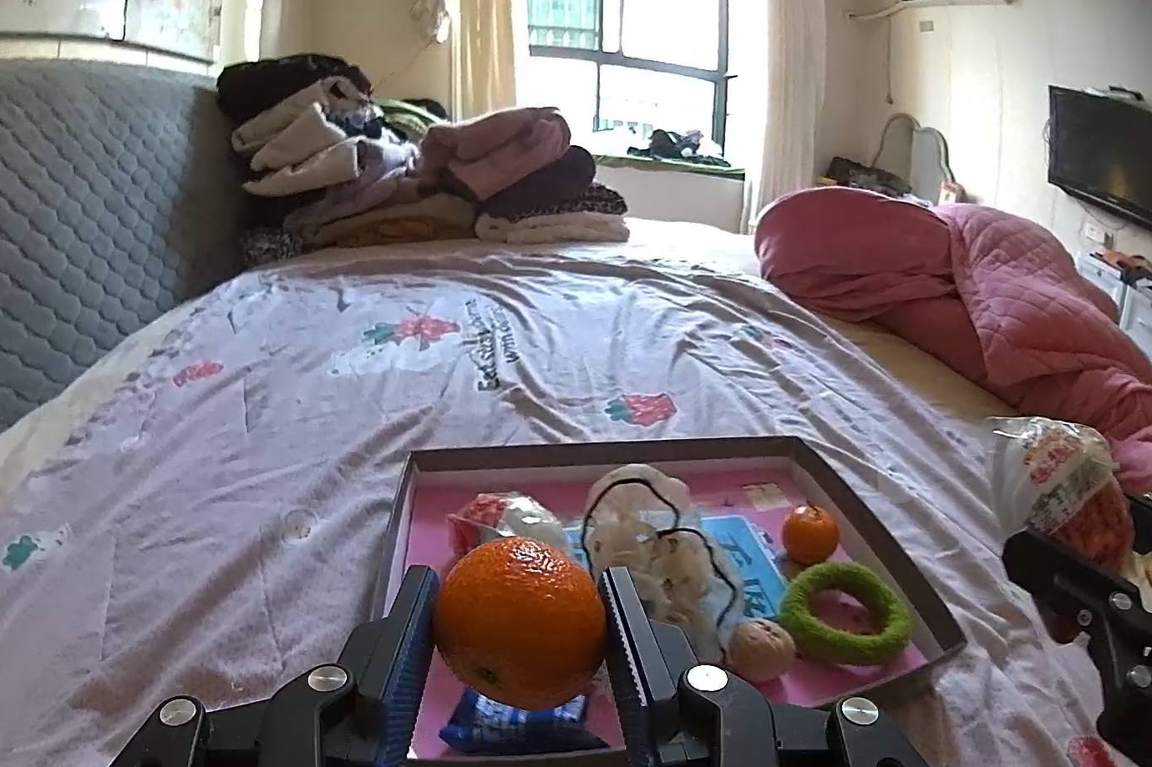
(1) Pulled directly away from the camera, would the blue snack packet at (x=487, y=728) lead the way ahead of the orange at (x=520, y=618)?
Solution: yes
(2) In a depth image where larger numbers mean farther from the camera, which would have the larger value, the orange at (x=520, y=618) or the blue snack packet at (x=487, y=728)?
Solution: the blue snack packet
